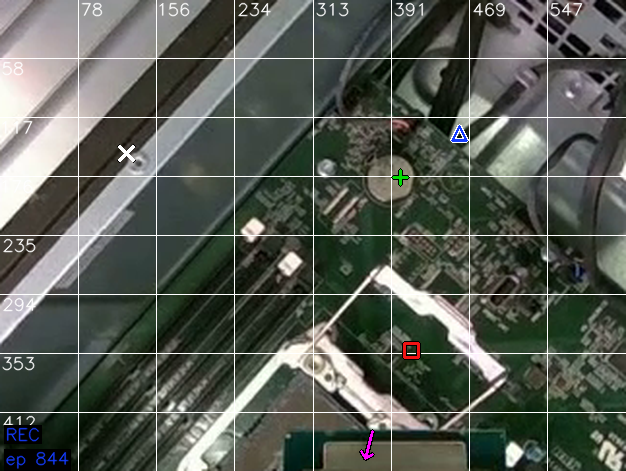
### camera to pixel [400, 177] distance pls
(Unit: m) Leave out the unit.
0.321

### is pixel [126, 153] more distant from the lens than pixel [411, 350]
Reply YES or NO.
NO.

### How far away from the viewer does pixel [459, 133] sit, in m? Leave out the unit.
0.343

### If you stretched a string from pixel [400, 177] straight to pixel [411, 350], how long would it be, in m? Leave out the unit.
0.072

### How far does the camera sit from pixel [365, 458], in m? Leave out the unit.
0.150

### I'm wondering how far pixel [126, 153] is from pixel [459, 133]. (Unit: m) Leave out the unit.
0.197

